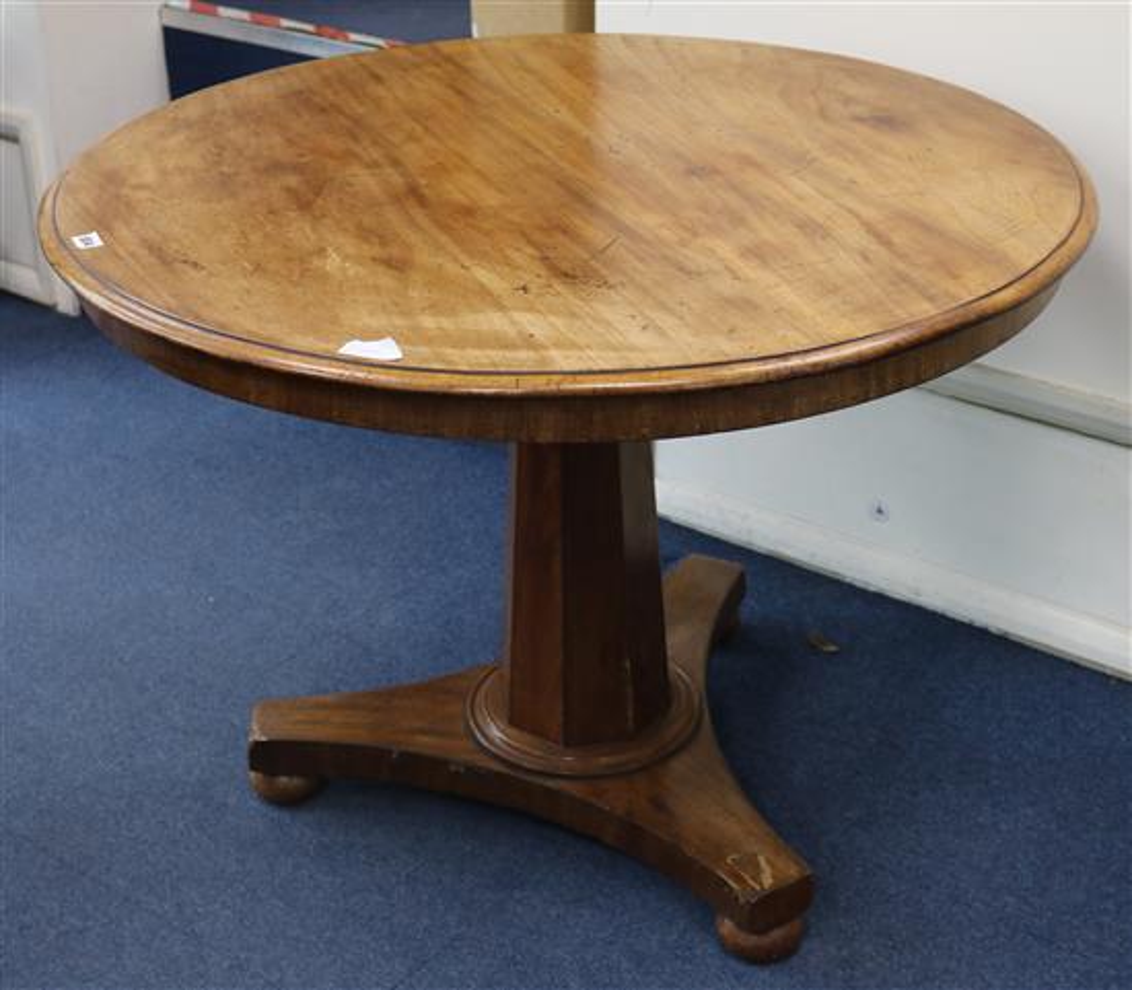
how long is the thing, the table pedestal @ (575, 702)
Answer:
Estimated 0.72 meters.
how far between the table pedestal @ (575, 702) and the mahogany table top @ (569, 233)
Answer:
The distance is about 0.70 meters.
What is the longest dimension of the bun foot @ (760, 941)?
Answer:
Somewhere around 0.10 meters.
Tell me the distance from the camera to the table pedestal @ (575, 702).
Answer:
It's 3.30 meters away.
longest dimension the mahogany table top @ (569, 233)
Answer:
It measures roughly 1.13 meters.
